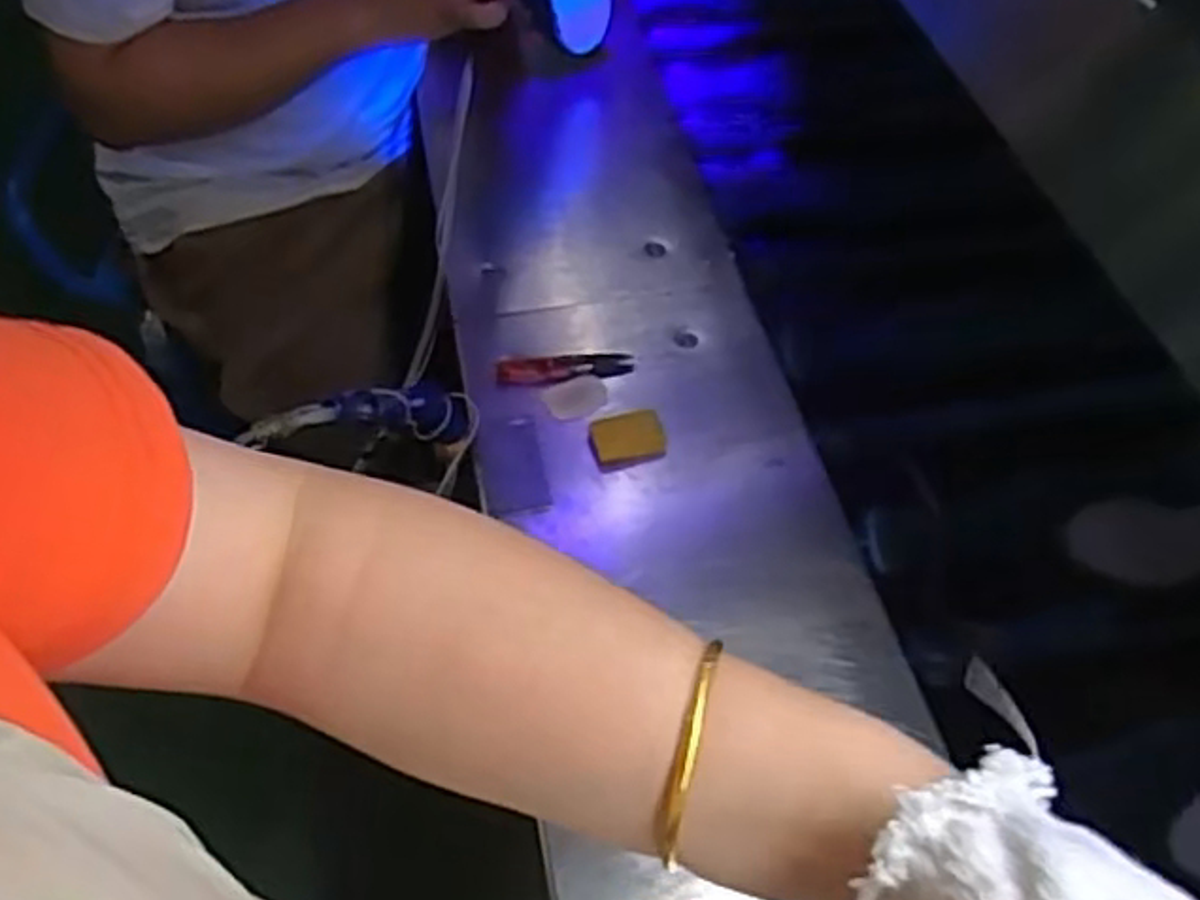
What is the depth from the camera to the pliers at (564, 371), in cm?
84.2
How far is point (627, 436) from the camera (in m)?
0.788
